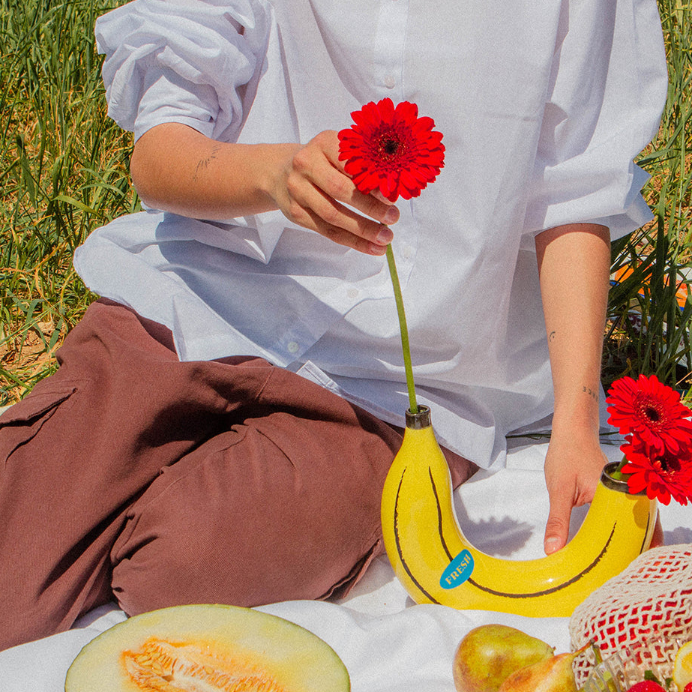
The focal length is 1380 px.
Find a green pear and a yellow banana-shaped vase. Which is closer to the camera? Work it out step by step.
Green pear: pixel (492, 660), depth ~ 94.7 cm
Yellow banana-shaped vase: pixel (483, 573), depth ~ 106.5 cm
Depths: 94.7 < 106.5
Closer: green pear
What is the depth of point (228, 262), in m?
1.171
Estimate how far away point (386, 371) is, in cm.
115.9
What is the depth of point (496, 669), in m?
0.946
